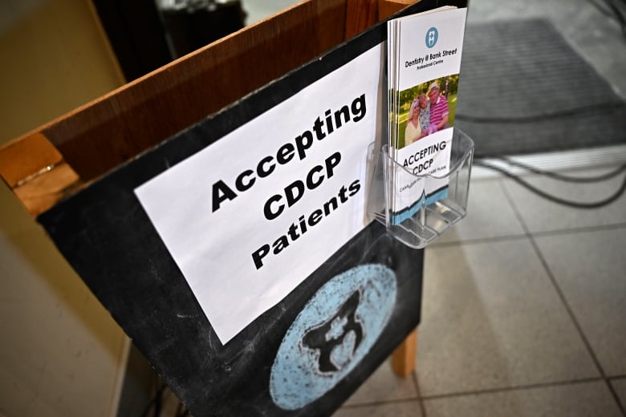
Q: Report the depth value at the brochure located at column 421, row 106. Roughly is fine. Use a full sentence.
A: From the viewpoint of this photo, the brochure located at column 421, row 106 is 56 cm away.
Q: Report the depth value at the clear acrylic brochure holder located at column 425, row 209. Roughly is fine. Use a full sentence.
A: From the viewpoint of this photo, the clear acrylic brochure holder located at column 425, row 209 is 65 cm away.
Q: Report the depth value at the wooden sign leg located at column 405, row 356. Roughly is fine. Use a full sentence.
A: From the viewpoint of this photo, the wooden sign leg located at column 405, row 356 is 92 cm away.
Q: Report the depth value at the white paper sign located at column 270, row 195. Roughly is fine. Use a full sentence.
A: From the viewpoint of this photo, the white paper sign located at column 270, row 195 is 51 cm away.
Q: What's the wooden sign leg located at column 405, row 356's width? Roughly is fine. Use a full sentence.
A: The width of the wooden sign leg located at column 405, row 356 is 3 cm.
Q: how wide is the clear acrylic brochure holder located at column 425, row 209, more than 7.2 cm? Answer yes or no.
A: yes
